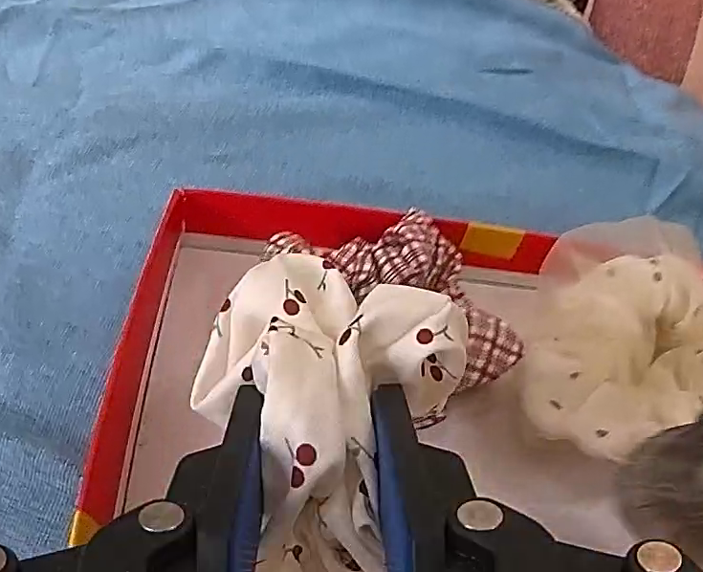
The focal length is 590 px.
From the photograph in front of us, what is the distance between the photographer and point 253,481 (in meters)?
0.09

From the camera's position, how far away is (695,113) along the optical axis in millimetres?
440

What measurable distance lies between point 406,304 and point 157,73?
0.892 feet

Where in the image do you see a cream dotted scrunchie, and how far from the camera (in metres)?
[625,346], 0.198 metres

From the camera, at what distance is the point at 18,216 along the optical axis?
22.7 cm

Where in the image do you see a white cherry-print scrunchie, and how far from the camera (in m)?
(318, 338), 0.114 m

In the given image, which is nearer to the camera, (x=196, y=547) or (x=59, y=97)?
(x=196, y=547)

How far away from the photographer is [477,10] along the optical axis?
44.8 cm

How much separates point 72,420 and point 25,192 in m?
0.12

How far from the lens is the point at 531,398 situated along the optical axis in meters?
0.18

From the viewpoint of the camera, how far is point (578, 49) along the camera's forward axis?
1.522ft

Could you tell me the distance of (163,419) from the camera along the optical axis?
0.17 metres

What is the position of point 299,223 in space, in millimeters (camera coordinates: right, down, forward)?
(-19, -23, 215)

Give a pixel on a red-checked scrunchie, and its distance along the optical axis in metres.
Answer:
(425, 261), 0.194 metres

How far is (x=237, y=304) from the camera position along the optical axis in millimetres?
128

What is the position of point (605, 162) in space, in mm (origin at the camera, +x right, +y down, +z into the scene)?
(160, -75, 337)

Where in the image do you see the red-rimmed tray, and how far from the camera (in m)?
(138, 346), 0.176 m

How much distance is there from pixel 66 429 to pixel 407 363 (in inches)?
4.76

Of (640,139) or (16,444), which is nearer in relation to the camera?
(16,444)

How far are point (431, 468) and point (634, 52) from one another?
562 mm

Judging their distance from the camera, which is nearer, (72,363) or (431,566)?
(431,566)
